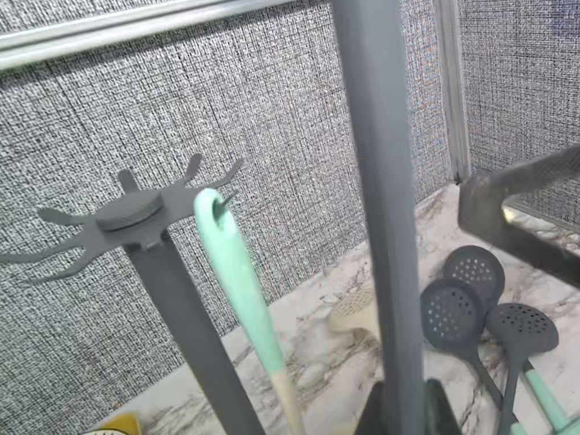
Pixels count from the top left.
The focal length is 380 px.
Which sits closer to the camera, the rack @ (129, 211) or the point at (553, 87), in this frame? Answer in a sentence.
In the comparison between the rack @ (129, 211) and the point at (553, 87), the closer to the camera is the rack @ (129, 211).
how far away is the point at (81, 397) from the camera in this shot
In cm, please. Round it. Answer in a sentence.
Measured from the camera, the point at (81, 397) is 69 centimeters away.
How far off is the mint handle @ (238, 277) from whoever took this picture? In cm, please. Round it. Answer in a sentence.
The z-distance from the camera to the mint handle @ (238, 277) is 20 centimeters.
